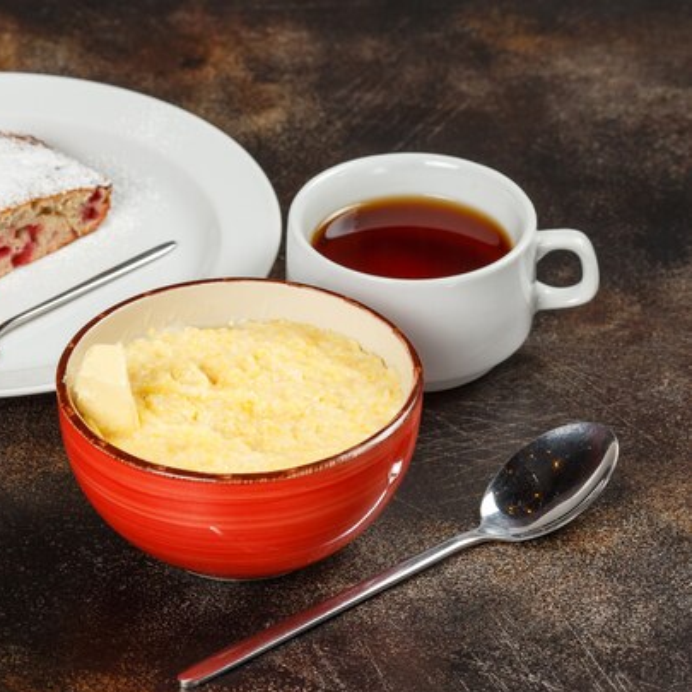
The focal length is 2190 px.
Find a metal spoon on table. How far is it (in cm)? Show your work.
Location: (503, 520)
Opposite edges: (181, 687), (615, 445)
Size in the image = sqrt((615 - 181)**2 + (687 - 445)**2) = 497 px
Physical size ~ 17.5 cm
Depth = focal length * physical size / size in the image = 2190 * 17.5 / 497 = 77.1 cm
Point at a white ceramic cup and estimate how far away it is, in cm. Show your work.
Location: (455, 301)
Opposite edges: (294, 199), (585, 301)
Size in the image = sqrt((585 - 294)**2 + (301 - 199)**2) = 308 px
Physical size ~ 11.5 cm
Depth = focal length * physical size / size in the image = 2190 * 11.5 / 308 = 81.8 cm
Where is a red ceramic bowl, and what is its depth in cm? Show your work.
Location: (241, 501)
Opposite edges: (70, 457), (416, 433)
Size in the image = sqrt((416 - 70)**2 + (457 - 433)**2) = 347 px
Physical size ~ 11.3 cm
Depth = focal length * physical size / size in the image = 2190 * 11.3 / 347 = 71.3 cm
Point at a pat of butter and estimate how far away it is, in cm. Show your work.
Location: (106, 390)
Opposite edges: (96, 344), (115, 434)
Size in the image = sqrt((115 - 96)**2 + (434 - 344)**2) = 92 px
Physical size ~ 3.1 cm
Depth = focal length * physical size / size in the image = 2190 * 3.1 / 92 = 73.8 cm
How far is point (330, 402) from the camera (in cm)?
73.4
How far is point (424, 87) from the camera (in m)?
1.073
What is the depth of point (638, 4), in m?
1.149
